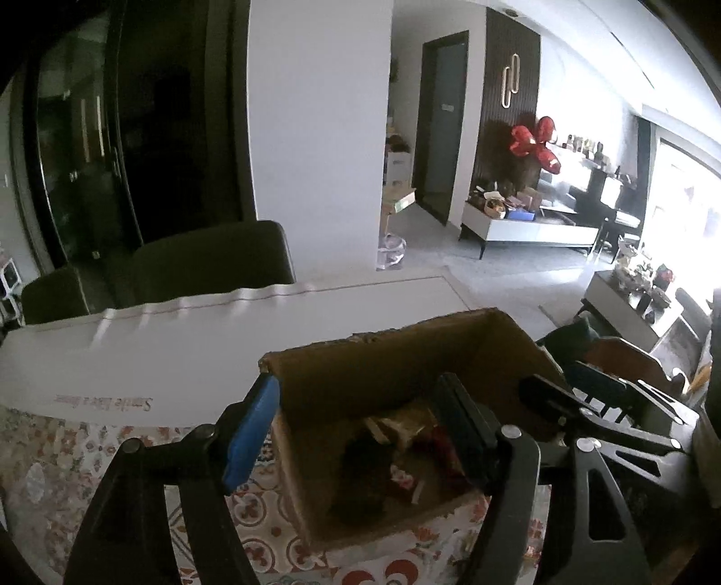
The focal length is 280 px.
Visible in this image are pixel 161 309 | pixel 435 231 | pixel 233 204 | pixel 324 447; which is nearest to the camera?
pixel 324 447

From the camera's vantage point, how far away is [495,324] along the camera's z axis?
264mm

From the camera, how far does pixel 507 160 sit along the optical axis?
2004 millimetres

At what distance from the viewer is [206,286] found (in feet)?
1.711

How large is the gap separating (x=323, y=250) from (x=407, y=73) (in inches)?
121.26

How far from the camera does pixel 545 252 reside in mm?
2446

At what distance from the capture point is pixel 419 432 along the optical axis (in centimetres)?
26.9

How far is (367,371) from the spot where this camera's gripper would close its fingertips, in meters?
0.120

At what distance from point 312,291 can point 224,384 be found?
0.249m

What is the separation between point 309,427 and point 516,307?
1.851 m

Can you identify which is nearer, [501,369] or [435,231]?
[501,369]

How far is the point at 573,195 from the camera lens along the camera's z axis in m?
2.362

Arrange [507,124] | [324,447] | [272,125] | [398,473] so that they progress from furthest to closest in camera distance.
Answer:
[507,124] > [272,125] > [324,447] > [398,473]

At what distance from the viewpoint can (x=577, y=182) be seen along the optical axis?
223.8cm

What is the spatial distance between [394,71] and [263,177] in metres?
3.427

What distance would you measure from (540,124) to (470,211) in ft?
3.989

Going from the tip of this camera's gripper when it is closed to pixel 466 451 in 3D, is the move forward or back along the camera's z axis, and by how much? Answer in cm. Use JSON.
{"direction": "back", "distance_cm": 6.0}

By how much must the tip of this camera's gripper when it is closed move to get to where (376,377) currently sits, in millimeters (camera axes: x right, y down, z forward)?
(19, 34, 131)

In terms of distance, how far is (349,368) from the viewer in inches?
9.35

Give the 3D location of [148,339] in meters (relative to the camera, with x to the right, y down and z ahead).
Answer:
(-0.386, 0.061, 0.403)

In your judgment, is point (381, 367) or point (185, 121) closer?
point (381, 367)

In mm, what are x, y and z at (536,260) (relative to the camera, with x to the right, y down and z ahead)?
(1774, -453, 2294)

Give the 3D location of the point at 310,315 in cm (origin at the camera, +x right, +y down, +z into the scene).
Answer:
(-8.0, 1.6, 47.3)

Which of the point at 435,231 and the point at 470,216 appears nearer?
the point at 470,216

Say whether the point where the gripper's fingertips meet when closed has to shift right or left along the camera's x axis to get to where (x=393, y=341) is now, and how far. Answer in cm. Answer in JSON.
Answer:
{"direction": "right", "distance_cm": 3.1}

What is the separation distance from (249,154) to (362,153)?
1.633ft

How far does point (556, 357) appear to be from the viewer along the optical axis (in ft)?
1.311
